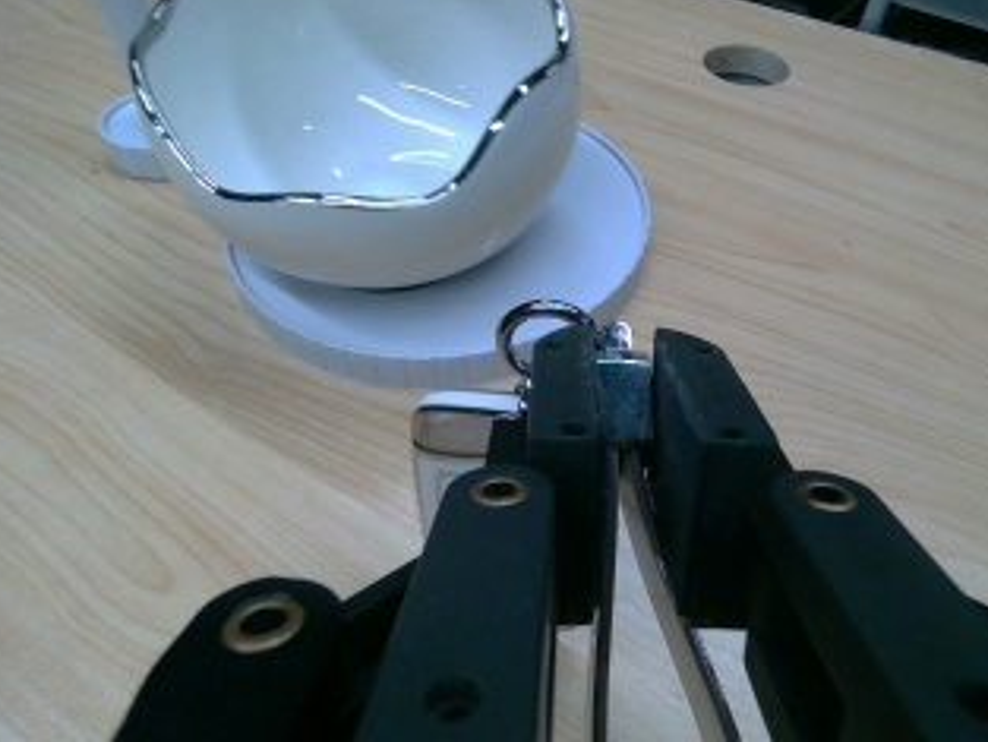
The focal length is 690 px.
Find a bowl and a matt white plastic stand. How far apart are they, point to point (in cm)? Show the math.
Bowl: at (358, 140), depth ~ 25.9 cm
Matt white plastic stand: at (595, 235), depth ~ 27.0 cm
Offset across the image ~ 9.6 cm
Depth offset = 27.0 - 25.9 = 1.1 cm
Total distance = sqrt(offset across the image**2 + depth offset**2) = sqrt(9.6**2 + 1.1**2) = 9.7 cm
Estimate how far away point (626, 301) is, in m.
0.263
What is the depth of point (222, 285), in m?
0.264
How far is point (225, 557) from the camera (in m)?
0.194
